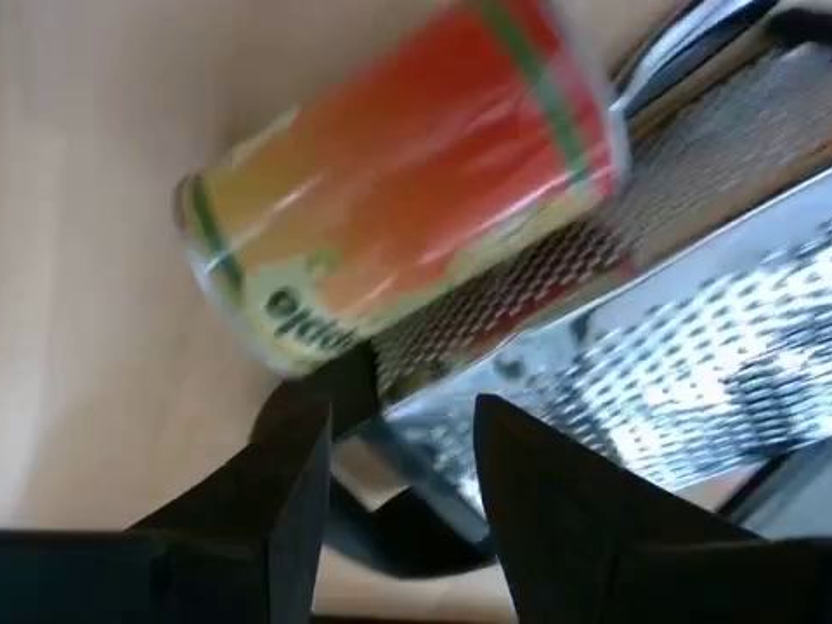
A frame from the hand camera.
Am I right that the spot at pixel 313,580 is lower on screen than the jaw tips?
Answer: Yes.
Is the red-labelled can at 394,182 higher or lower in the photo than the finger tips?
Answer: The red-labelled can at 394,182 is higher in the photo.
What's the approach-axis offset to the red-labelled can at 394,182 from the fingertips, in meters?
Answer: Close to 0.028 m.
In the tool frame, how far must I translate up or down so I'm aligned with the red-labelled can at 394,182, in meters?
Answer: Shift 0.041 m up.
